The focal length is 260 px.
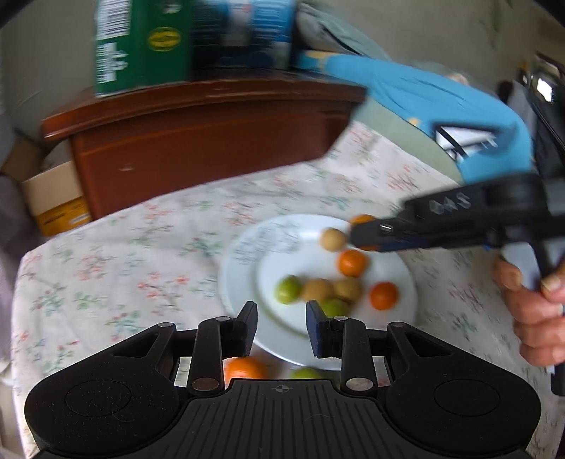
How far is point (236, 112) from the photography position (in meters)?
0.322

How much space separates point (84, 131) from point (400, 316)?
404 mm

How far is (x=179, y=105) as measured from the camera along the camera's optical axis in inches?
10.34

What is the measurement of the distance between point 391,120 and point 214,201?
313mm

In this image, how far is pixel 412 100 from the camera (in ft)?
1.080

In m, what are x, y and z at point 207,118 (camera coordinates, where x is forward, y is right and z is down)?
(0.304, -0.099, -0.163)

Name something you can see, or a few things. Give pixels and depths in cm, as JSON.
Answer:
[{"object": "floral cloth", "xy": [116, 261], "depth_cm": 26.2}, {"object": "white plate", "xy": [243, 255], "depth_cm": 27.7}]

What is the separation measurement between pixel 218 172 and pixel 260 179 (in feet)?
0.237

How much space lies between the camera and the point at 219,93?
0.278 m

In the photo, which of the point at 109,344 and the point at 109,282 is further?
the point at 109,282

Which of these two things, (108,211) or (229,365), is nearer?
(229,365)

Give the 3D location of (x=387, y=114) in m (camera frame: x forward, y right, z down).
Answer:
(0.381, 0.176, -0.218)

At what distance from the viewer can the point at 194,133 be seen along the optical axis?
311mm

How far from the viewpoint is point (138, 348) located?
78 mm

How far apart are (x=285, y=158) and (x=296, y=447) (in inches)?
16.80

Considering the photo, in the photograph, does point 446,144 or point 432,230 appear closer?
point 432,230

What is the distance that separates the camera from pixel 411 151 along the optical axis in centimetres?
36.7

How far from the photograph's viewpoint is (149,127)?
0.885 feet
